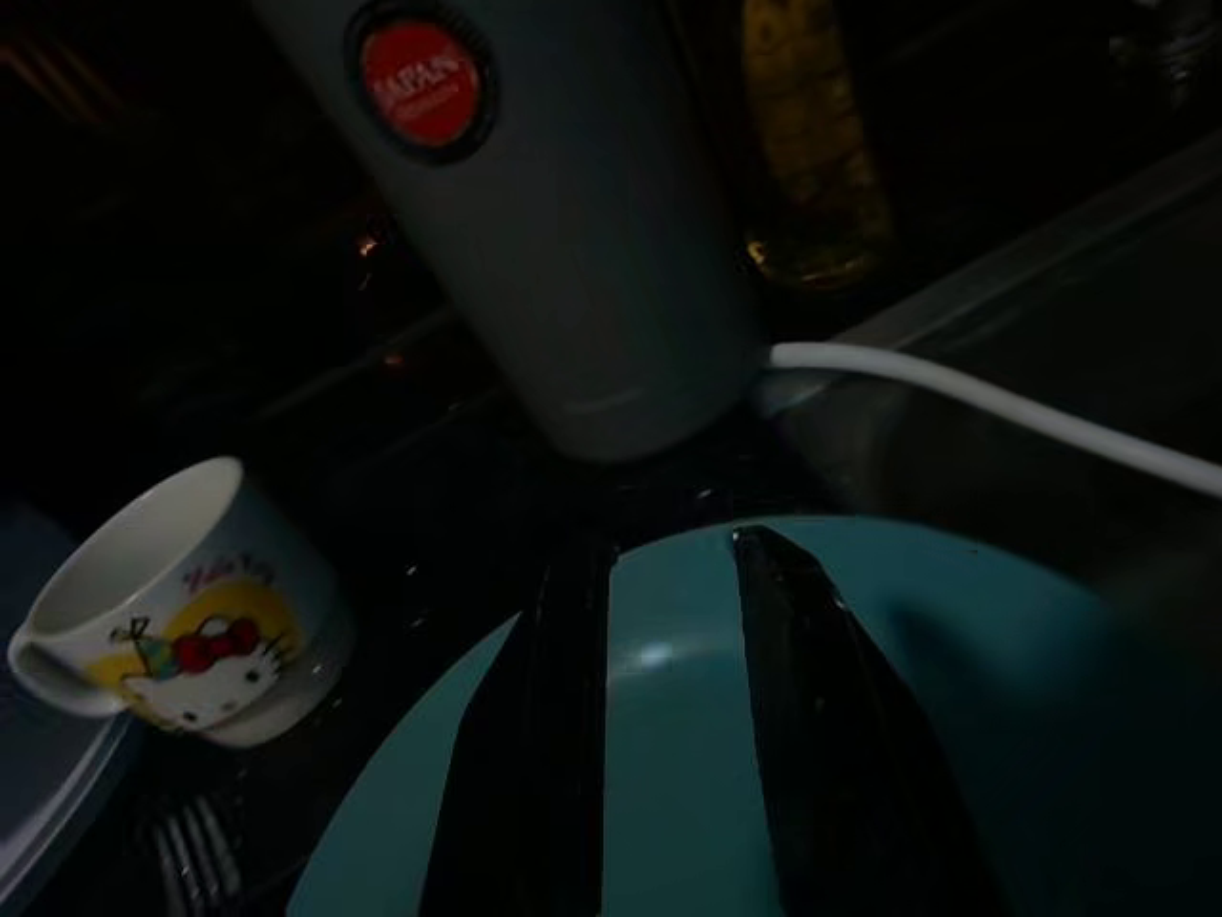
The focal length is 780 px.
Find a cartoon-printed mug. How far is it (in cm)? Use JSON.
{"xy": [197, 619], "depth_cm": 25.4}
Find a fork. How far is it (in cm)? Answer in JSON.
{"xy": [201, 879], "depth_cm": 24.7}
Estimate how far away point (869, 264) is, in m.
0.358
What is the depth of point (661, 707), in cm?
21.0
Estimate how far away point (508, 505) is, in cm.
33.9
